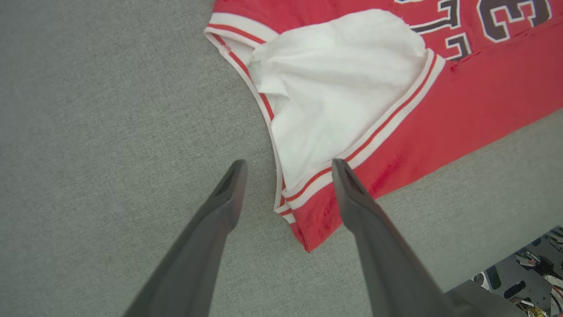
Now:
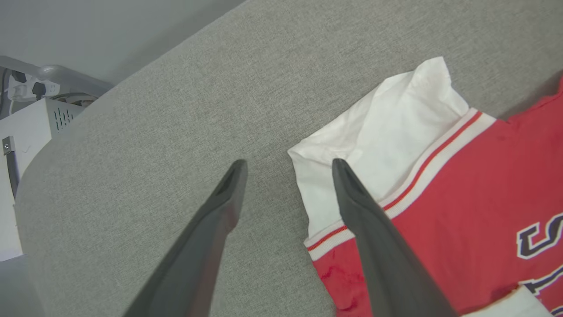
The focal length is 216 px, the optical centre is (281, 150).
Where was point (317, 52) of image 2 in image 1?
out of view
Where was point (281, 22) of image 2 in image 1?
out of view
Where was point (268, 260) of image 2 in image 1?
[199, 59]
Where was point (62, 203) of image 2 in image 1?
out of view
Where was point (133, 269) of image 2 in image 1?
[43, 72]
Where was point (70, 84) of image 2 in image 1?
out of view
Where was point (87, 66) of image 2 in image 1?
out of view
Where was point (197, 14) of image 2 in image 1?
out of view
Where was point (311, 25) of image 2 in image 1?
out of view
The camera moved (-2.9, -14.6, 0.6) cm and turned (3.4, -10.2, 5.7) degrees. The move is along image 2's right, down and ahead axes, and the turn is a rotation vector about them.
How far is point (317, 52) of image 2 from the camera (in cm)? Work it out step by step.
In image 1: out of view, so can't triangulate
Depth by eye ≈ 18.5 cm
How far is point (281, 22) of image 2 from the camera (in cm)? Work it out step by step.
In image 1: out of view, so can't triangulate
Depth by eye ≈ 19.8 cm
